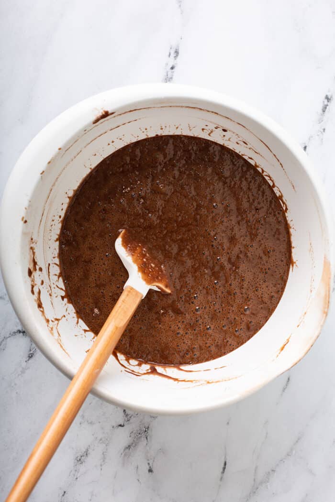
the white silicone spatula head depth from viewpoint	56.3 centimetres.
